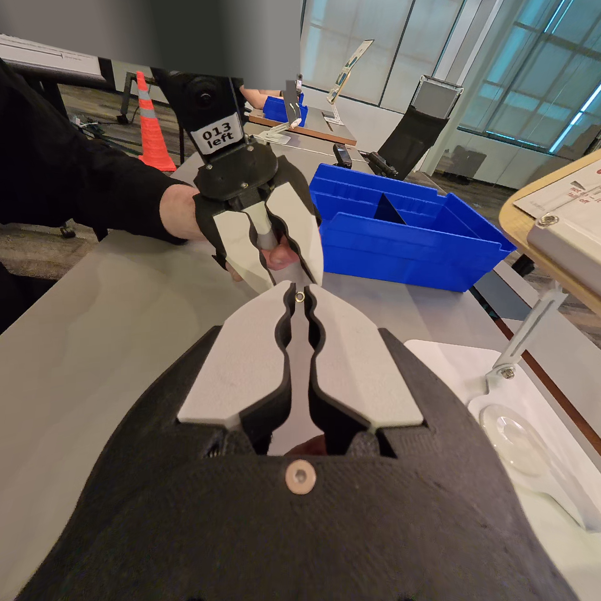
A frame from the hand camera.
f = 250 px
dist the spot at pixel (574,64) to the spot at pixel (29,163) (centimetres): 685.9
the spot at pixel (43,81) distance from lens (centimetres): 51.3
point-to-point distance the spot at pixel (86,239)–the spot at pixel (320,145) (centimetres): 154.8
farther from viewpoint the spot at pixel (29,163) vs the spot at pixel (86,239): spot at pixel (86,239)
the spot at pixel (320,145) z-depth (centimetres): 160.8
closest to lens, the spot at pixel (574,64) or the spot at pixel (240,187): spot at pixel (240,187)
